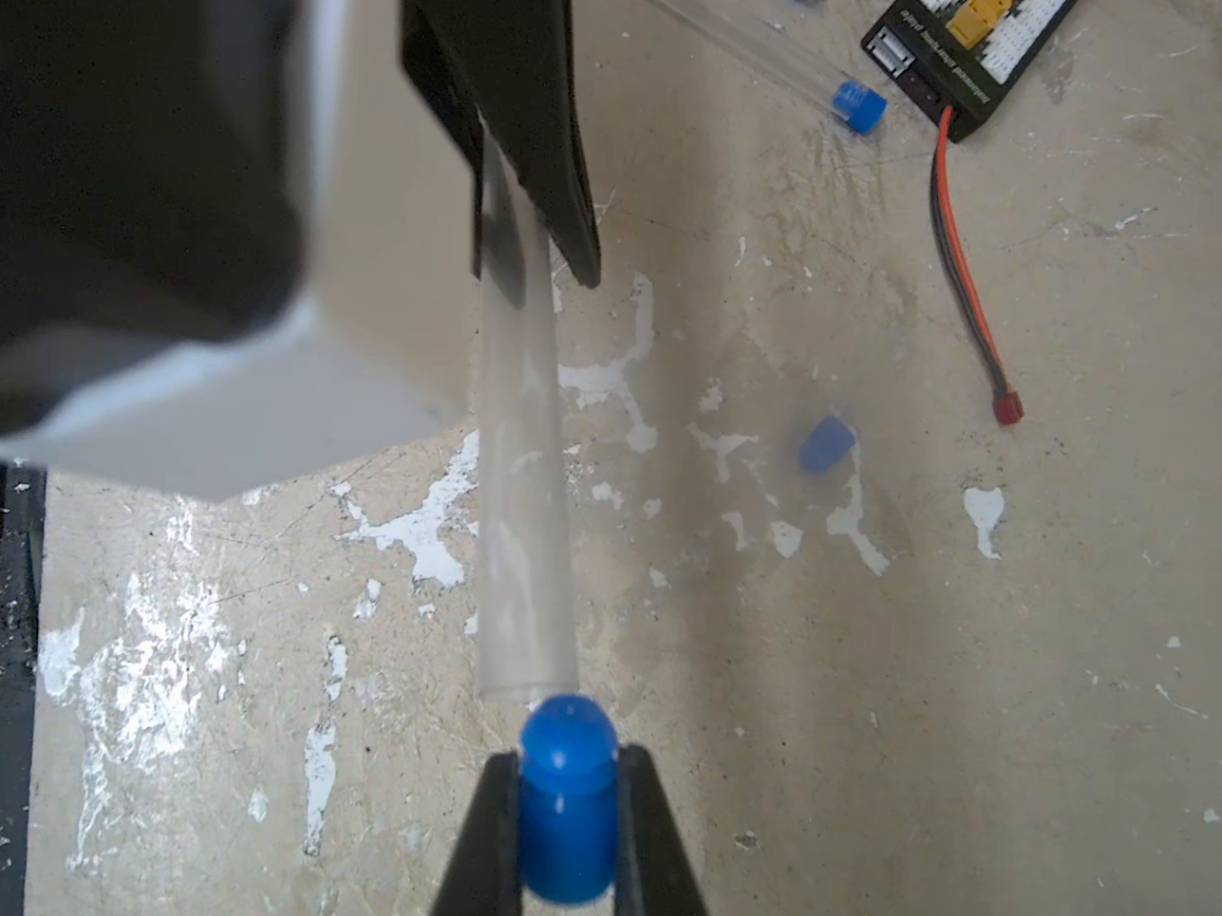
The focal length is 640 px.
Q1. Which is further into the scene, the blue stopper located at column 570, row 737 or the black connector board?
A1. It would be the black connector board.

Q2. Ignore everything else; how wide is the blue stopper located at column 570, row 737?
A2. I'd put it at 1.3 cm.

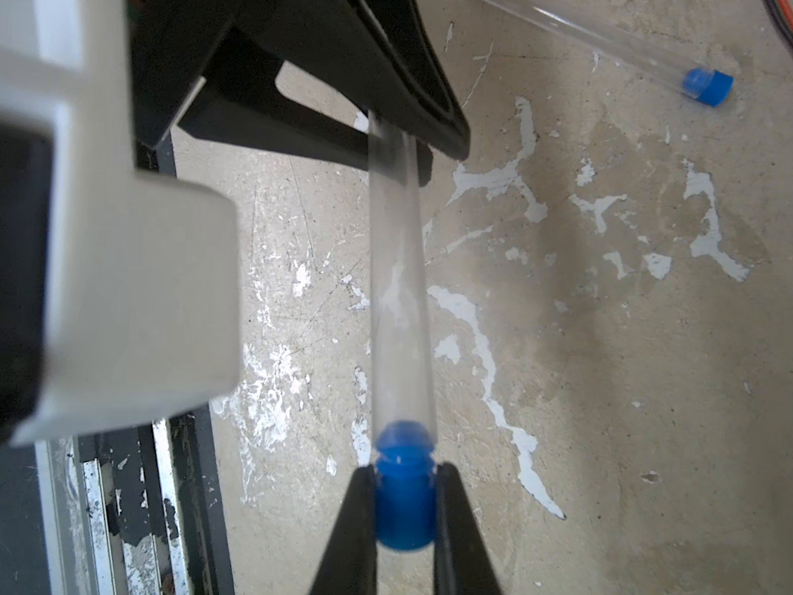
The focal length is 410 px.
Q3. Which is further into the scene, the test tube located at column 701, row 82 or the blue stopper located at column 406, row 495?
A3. It would be the test tube.

